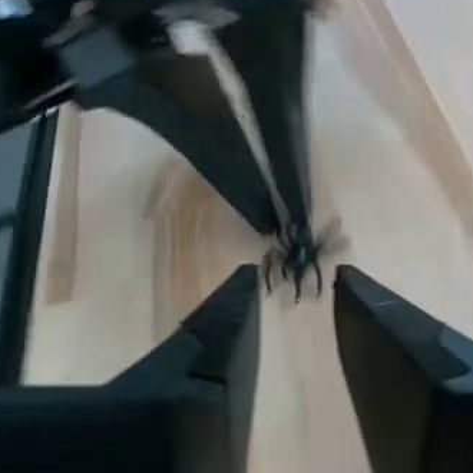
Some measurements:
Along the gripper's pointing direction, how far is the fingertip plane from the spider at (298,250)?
5.2 centimetres forward.
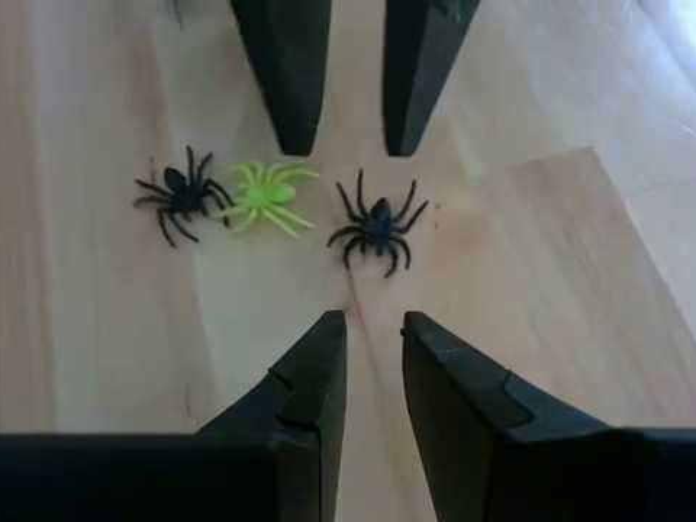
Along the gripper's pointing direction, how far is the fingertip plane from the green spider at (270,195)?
4.9 centimetres forward.
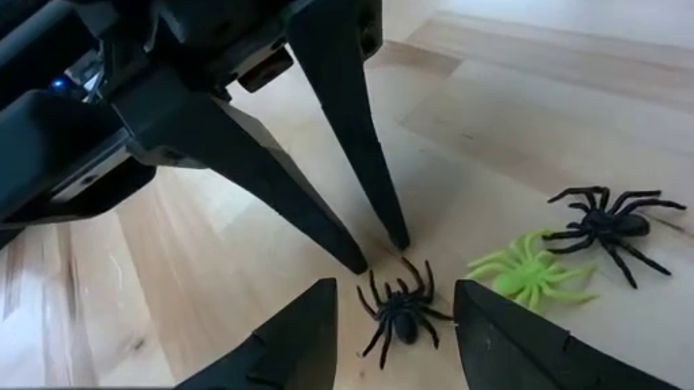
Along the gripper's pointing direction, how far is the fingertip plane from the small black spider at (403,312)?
1.4 centimetres forward.
